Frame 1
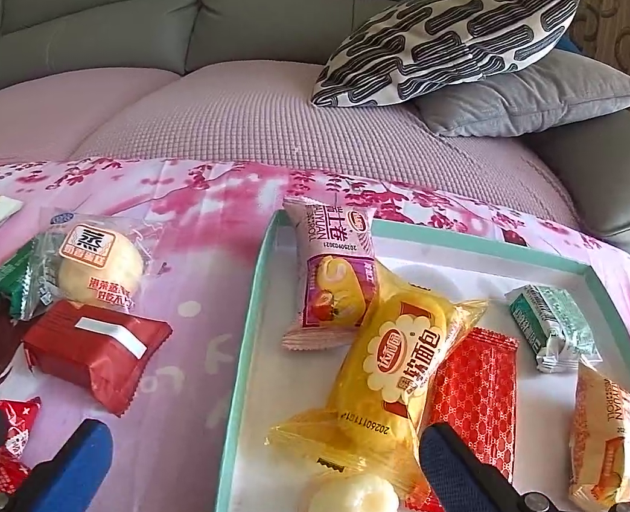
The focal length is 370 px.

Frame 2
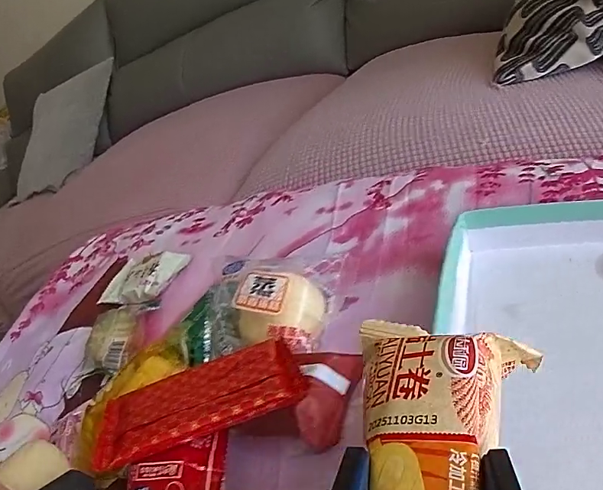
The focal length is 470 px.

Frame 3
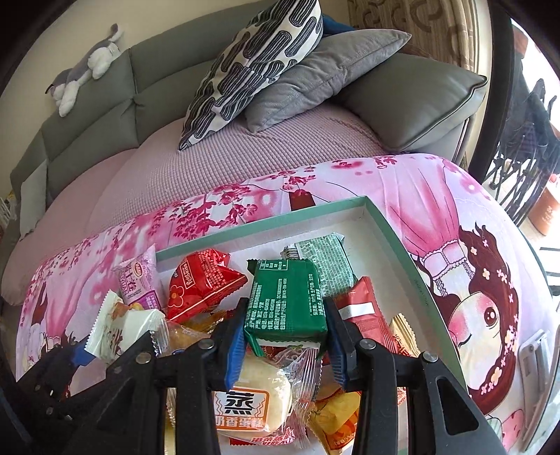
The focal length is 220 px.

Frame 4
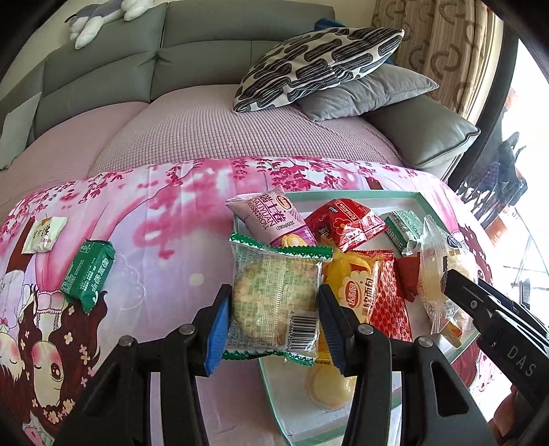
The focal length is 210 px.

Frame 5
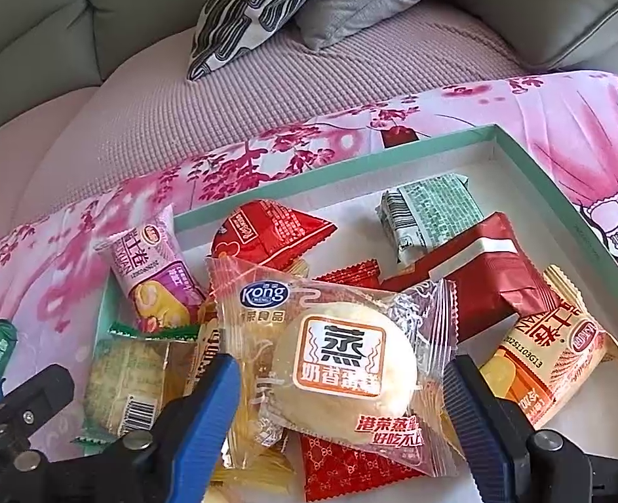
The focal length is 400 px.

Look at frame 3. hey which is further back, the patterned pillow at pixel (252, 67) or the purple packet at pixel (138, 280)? The patterned pillow.
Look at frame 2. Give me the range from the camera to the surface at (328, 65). 1.01 metres, roughly.
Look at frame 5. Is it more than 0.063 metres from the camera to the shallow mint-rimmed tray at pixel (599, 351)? Yes.
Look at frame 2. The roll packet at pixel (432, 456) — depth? About 0.10 metres from the camera.
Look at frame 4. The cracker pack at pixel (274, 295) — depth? Estimated at 0.11 metres.
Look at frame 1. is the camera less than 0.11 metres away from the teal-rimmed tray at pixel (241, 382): No.
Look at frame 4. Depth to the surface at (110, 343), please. Roughly 0.13 metres from the viewpoint.
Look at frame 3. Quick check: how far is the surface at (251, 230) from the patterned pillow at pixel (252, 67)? It comes to 0.30 metres.
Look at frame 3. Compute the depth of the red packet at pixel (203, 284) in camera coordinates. 0.16 metres.
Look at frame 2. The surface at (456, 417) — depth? I'd estimate 0.11 metres.
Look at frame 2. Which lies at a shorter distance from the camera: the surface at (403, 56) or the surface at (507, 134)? The surface at (507, 134) is in front.
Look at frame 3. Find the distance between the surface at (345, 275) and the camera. Close to 0.16 metres.
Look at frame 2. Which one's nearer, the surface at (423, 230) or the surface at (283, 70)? The surface at (423, 230) is closer to the camera.
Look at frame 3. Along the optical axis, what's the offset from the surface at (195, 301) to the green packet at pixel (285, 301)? I'd say -0.05 metres.
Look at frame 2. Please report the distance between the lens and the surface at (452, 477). Its depth is about 0.10 metres.
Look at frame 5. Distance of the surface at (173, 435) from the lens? Estimated at 0.08 metres.
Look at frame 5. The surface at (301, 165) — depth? Its depth is about 0.32 metres.
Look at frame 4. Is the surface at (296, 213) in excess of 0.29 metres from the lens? No.
